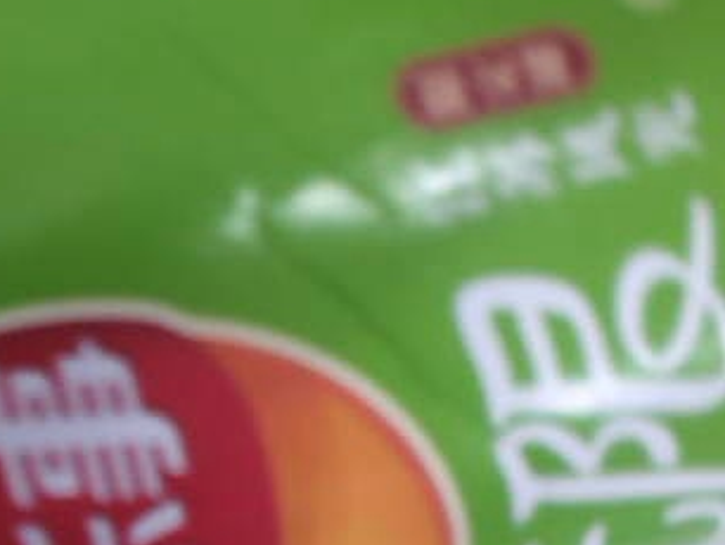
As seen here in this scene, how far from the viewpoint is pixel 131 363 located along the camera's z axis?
0.065 metres

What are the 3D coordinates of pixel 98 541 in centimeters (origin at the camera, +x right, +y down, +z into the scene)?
(-1.6, 1.7, 6.6)

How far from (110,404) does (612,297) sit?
0.111 ft

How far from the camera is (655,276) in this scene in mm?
74

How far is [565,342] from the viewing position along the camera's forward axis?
7.3 cm

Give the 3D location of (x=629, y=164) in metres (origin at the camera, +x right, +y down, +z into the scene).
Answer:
(0.018, -0.007, 0.074)

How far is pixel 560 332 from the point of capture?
7.3cm

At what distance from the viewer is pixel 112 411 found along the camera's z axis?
0.064 metres

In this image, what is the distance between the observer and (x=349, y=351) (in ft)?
0.224

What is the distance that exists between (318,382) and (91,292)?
15mm

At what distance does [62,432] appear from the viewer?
2.50 inches

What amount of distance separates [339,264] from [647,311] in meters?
0.022

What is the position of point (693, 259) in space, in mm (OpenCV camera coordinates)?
(22, -1, 75)

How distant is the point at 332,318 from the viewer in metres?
0.068

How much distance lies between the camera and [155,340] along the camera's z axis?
6.5 cm

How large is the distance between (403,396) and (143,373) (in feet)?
0.056
